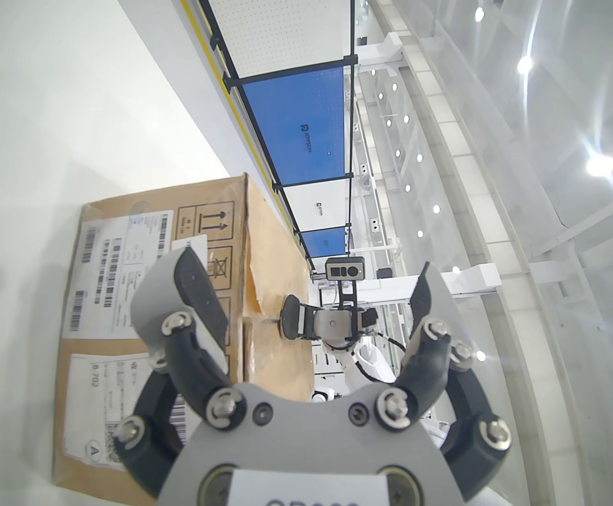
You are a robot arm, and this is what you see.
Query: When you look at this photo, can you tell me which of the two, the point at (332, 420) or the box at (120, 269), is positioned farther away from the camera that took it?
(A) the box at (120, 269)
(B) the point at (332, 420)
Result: (A) the box at (120, 269)
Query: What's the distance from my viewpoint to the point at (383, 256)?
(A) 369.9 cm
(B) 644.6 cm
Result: (B) 644.6 cm
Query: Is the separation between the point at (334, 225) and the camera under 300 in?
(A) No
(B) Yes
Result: (B) Yes
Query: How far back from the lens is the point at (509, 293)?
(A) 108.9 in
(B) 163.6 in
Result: (B) 163.6 in
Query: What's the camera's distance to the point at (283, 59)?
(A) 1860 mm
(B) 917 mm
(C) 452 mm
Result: (A) 1860 mm
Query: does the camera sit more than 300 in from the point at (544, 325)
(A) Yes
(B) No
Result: (B) No
